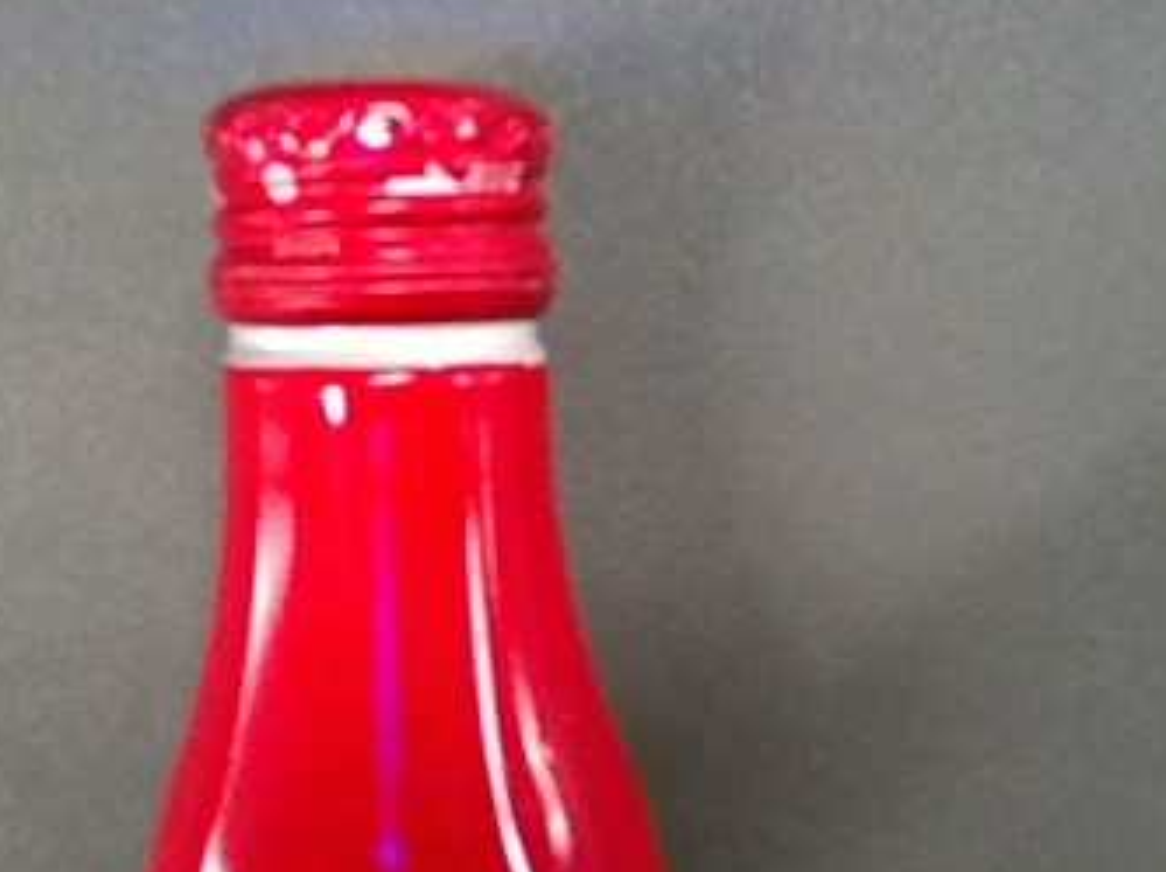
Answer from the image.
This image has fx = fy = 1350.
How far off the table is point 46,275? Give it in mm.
0 millimeters
